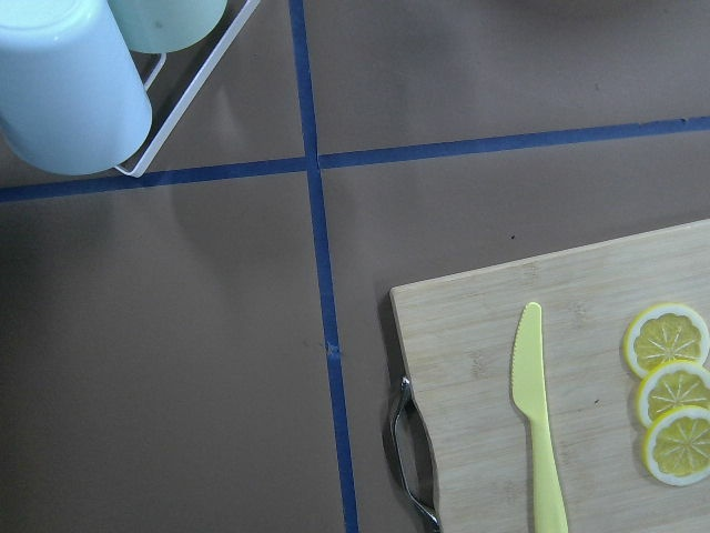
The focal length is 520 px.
How far off is the surface at (534,176) from whoever took this picture? No need to be exact. Reply in plain English.
14 in or so.
How far off is the surface at (453,108) from whoever took this picture? No need to be exact. Reply in plain English.
14 in or so.
How far off is the surface at (120,385) from whoever took this picture? No need to be exact. Reply in plain English.
14 in or so.
